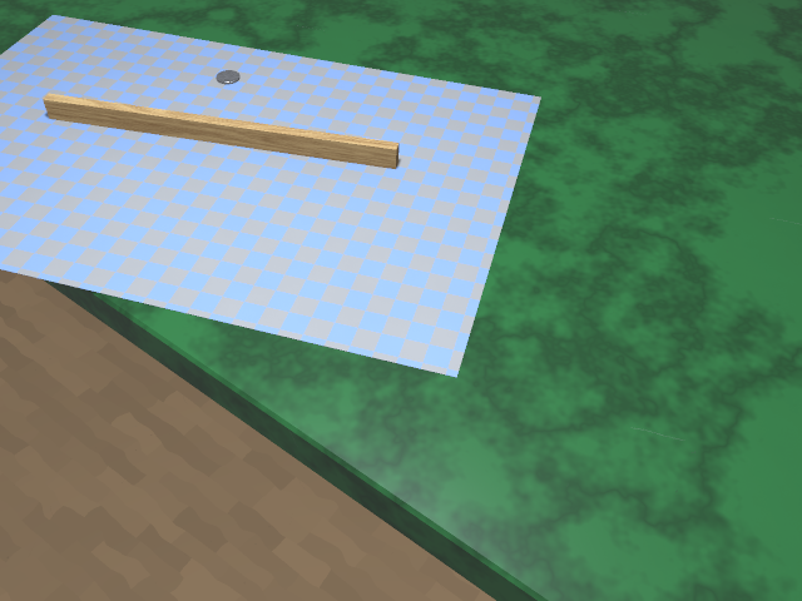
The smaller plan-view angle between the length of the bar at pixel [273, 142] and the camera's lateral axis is 12°.
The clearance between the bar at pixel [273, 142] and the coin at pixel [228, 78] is 6.9 centimetres.
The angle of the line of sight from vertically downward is 44°.
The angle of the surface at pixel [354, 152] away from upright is 0°.
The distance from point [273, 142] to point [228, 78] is 10.7 centimetres.
